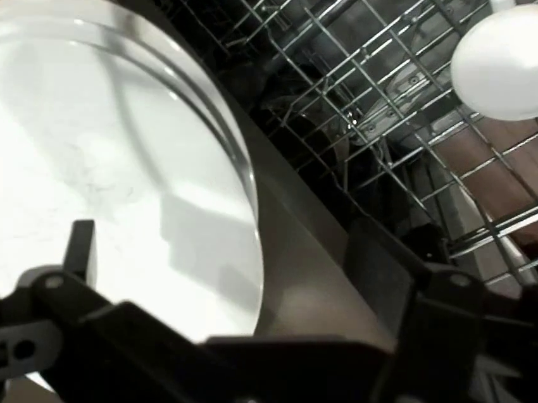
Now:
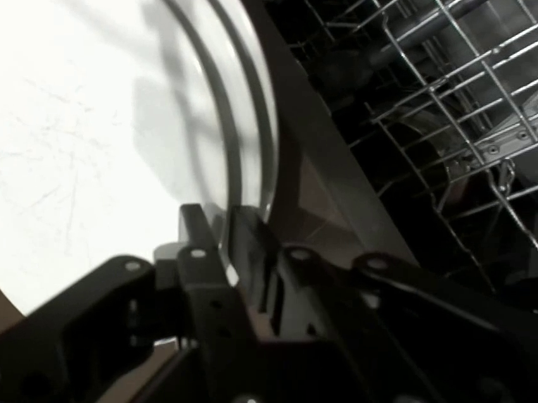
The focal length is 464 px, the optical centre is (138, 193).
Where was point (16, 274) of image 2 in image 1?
hidden
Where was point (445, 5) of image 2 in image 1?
[316, 17]
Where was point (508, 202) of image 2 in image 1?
[391, 169]
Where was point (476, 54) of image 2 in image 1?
[347, 54]
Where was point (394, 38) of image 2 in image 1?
[280, 48]
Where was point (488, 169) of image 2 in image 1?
[371, 146]
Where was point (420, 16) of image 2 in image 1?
[297, 27]
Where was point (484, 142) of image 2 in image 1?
[364, 123]
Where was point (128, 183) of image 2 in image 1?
[125, 233]
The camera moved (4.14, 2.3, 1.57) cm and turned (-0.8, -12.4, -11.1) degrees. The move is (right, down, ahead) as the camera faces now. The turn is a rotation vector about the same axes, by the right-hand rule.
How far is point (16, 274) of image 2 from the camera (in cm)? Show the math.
Match in image 1: hidden, so can't triangulate
Estimated depth ≈ 25.1 cm
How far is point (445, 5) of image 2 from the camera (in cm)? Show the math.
Match in image 1: (316, 17)
Lens distortion: small
Corrected for the turn = (316, 17) rotated by (0.8, 12.4, 11.1) degrees = (482, 40)
Parallax in x = 482 - 445 = 37 px
Pixels from centre = 482 - 138 = 344 px
Depth = (focal length * move right - pixels from centre * move ahead) / parallax = (464 * 4.14 - 344 * 1.57) / 37 = (1920.96 - 540.08) / 37 = 1380.88 / 37 = 37.3 cm
